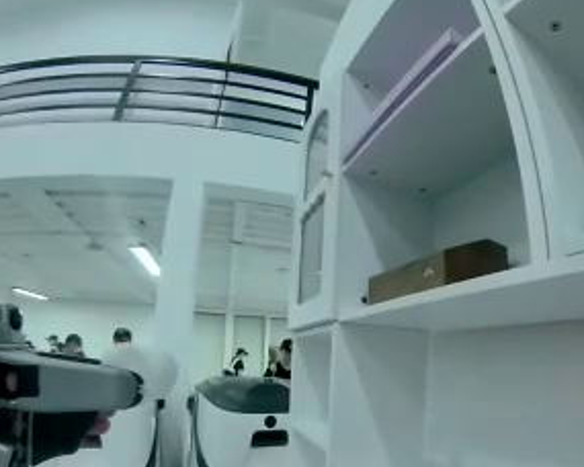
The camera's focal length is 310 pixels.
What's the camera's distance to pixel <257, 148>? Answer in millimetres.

Approx. 2463 millimetres

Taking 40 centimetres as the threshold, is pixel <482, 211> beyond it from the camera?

Yes

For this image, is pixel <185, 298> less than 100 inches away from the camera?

Yes

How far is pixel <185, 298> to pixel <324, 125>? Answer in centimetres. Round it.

Approx. 148 centimetres

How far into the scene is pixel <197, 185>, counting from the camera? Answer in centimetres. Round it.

Approx. 226 centimetres

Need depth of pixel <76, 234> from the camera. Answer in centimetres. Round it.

Approx. 349 centimetres

